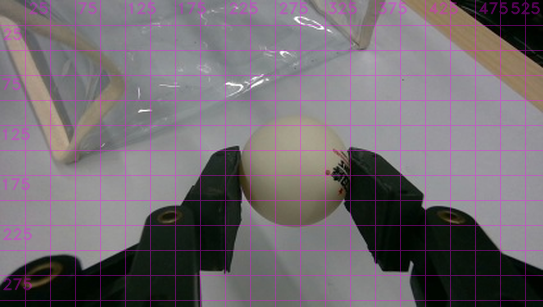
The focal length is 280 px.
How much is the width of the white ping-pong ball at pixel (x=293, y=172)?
~3.4cm
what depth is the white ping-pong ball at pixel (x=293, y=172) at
~7.6cm
